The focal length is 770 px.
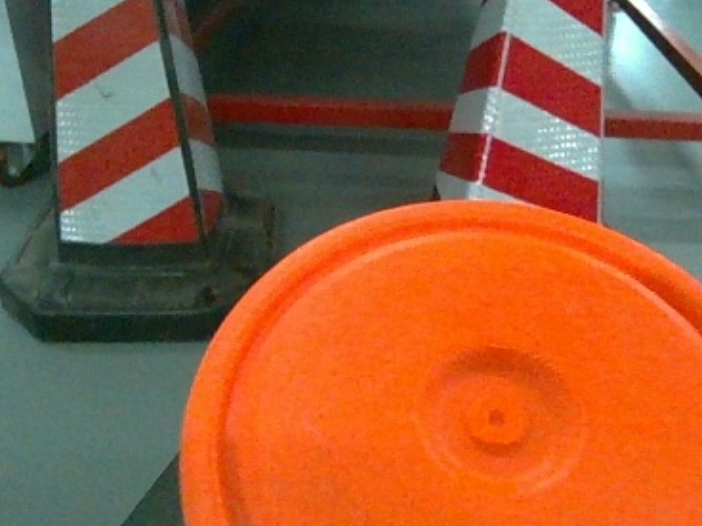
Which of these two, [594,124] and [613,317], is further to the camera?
[594,124]

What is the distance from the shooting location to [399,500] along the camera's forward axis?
6.2cm

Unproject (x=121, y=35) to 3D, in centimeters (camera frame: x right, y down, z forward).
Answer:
(-27.0, -26.8, 89.7)

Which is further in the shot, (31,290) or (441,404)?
(31,290)

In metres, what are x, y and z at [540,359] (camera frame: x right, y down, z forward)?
(0.016, 0.008, 0.064)

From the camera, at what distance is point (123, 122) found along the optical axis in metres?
0.943

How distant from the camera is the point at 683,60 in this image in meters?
1.630

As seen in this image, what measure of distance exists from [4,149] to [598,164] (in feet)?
3.214

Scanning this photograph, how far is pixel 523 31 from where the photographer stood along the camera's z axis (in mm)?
918

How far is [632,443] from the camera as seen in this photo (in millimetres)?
63

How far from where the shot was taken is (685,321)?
65 millimetres

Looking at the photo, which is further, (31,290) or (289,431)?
(31,290)

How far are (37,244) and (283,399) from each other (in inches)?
43.23

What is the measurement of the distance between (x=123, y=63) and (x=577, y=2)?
0.549 metres

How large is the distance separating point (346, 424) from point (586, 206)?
101.2 centimetres

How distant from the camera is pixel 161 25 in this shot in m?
0.898

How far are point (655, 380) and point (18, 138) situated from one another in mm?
1344

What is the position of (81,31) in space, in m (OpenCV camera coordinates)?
(-0.315, -0.271, 0.894)

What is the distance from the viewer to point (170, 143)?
0.958m

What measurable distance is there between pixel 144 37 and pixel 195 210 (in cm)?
22.6

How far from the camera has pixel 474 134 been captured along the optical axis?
39.54 inches
